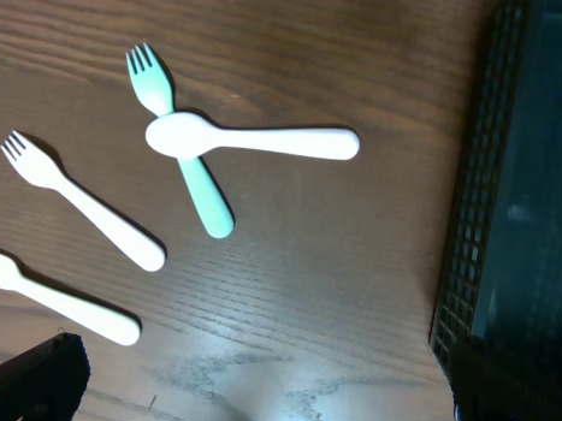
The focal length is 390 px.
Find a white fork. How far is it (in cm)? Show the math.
Position in the image: (36, 167)
Edge pixels: (5, 142), (160, 267)
Size in pixels = sqrt((160 - 5)^2 + (267 - 142)^2) = 199 px
True size ≈ 15.9 cm
Depth = focal length * true size / size in pixels = 390 * 15.9 / 199 = 31.2 cm
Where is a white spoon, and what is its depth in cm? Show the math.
Position in the image: (181, 134)
Edge pixels: (146, 135), (356, 136)
Size in pixels = sqrt((356 - 146)^2 + (136 - 135)^2) = 210 px
True size ≈ 15.8 cm
Depth = focal length * true size / size in pixels = 390 * 15.8 / 210 = 29.3 cm
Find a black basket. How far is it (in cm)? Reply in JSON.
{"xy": [542, 282], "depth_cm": 28.6}
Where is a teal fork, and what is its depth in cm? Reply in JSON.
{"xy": [152, 84], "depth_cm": 29.1}
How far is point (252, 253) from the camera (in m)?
0.304
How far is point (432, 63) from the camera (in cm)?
28.6
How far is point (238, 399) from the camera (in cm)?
31.4
